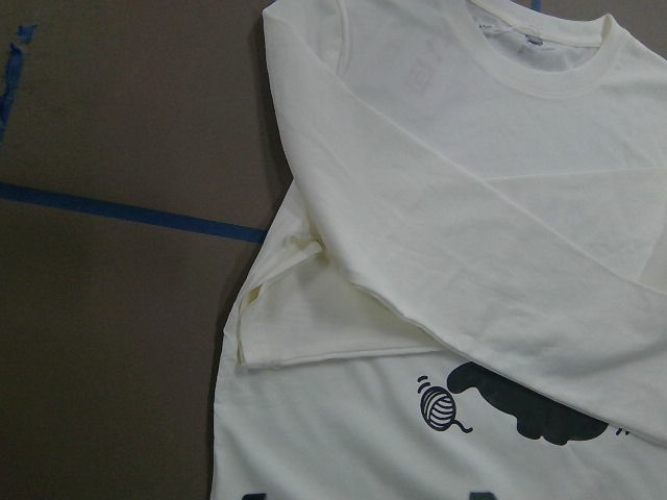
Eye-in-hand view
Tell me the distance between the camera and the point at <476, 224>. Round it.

The depth is 39 centimetres.

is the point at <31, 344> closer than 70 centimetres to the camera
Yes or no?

Yes.

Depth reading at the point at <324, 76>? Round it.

Close to 37 centimetres.

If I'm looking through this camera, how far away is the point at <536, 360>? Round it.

It's roughly 38 centimetres from the lens.

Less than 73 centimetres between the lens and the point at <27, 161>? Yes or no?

Yes.

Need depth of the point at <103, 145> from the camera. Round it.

The camera is 32 centimetres from the point at <103, 145>.

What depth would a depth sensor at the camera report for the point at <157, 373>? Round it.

That's 30 centimetres.

